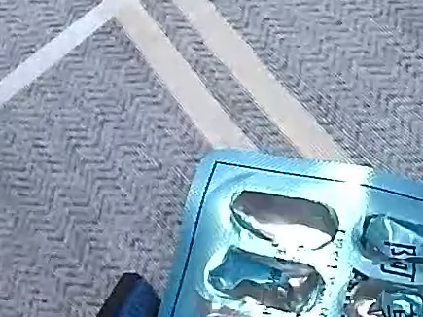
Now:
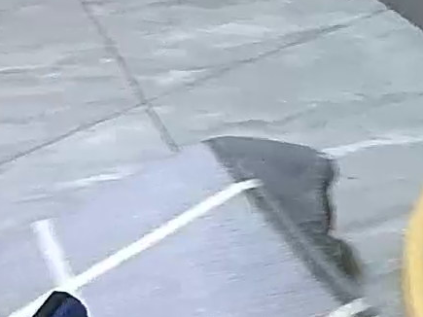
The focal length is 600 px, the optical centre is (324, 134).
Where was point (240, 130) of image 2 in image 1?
out of view
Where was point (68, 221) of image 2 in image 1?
out of view
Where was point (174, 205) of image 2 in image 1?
out of view
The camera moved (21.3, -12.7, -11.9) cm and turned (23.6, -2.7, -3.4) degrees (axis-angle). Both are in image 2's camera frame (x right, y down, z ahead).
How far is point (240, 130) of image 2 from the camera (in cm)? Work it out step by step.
In image 1: out of view, so can't triangulate
Depth by eye ≈ 79.5 cm
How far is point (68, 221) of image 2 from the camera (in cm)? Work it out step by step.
In image 1: out of view, so can't triangulate
Depth by eye ≈ 37.7 cm
